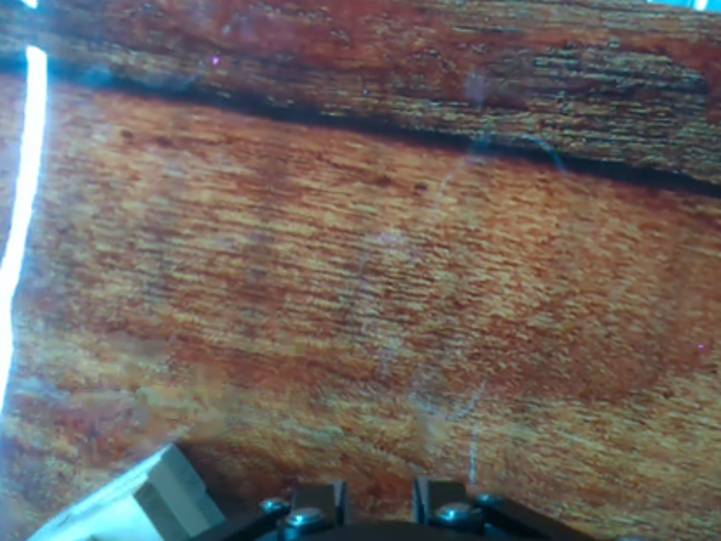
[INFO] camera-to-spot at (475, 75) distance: 29.2 centimeters.
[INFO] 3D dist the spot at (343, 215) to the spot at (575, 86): 10.0 centimeters.
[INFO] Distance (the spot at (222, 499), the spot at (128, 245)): 11.6 centimeters.
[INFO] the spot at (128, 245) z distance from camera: 32.8 centimeters.
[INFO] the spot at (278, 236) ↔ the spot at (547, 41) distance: 12.7 centimeters.
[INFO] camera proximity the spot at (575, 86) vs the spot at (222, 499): The spot at (575, 86).
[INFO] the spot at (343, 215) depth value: 31.1 centimeters.
